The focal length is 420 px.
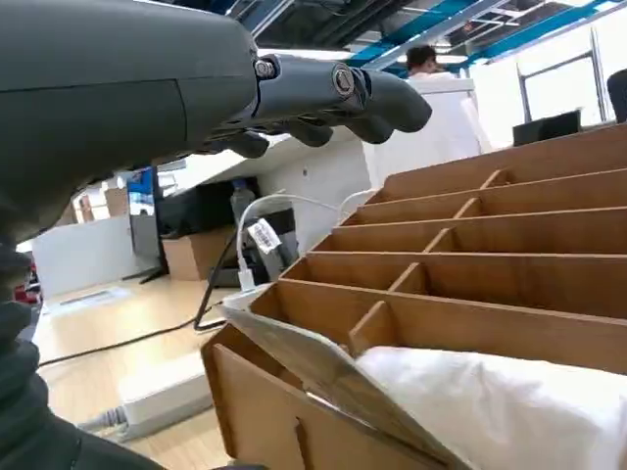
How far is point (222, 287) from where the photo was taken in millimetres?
889

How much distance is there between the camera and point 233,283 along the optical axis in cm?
85.0

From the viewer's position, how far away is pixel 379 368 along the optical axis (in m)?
0.153

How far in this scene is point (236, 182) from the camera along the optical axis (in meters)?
1.143

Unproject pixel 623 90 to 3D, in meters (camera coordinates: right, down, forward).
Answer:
(0.589, -0.275, 0.785)

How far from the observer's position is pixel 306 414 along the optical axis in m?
0.154

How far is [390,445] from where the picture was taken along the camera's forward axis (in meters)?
0.119

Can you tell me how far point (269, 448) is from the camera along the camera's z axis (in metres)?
0.191

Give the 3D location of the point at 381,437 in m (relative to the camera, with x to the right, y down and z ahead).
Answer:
(0.020, 0.060, 0.123)

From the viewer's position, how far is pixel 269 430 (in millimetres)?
187

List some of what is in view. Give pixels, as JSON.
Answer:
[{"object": "white packet", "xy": [506, 400]}, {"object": "thin card", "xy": [319, 368]}]
